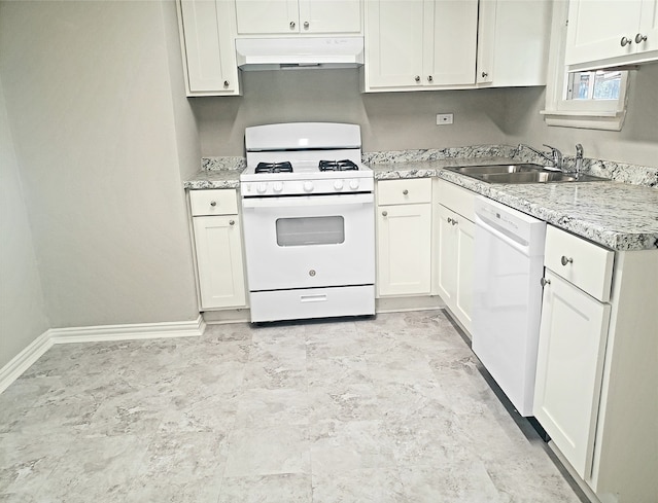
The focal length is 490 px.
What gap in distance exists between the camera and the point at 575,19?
2002mm

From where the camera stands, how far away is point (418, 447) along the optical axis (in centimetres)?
191

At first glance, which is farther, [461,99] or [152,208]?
[461,99]

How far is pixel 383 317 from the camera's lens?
10.4ft

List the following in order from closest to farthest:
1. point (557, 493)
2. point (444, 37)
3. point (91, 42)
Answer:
point (557, 493) < point (91, 42) < point (444, 37)

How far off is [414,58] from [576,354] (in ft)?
7.13

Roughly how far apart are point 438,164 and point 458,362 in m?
1.40

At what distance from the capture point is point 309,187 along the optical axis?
9.39 ft

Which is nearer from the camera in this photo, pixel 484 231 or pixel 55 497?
pixel 55 497

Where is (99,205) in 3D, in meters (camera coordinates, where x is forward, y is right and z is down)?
(2.79, -1.31, -0.27)

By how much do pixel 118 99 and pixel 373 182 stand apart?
150 centimetres

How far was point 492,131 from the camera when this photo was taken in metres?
3.52

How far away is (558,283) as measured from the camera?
1.63m

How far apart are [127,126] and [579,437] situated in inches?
101

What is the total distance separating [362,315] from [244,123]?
1544mm

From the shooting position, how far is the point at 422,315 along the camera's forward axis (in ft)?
10.4

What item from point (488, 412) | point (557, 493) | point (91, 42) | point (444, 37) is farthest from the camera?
point (444, 37)

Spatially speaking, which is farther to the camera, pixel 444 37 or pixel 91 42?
pixel 444 37

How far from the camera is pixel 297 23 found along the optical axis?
115 inches

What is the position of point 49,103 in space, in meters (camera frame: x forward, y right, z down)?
(2.62, -1.50, -0.80)

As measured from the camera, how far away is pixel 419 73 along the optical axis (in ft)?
10.1

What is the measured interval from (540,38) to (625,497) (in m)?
2.45

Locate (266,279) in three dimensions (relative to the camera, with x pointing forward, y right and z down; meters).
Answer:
(3.00, -0.39, 0.17)
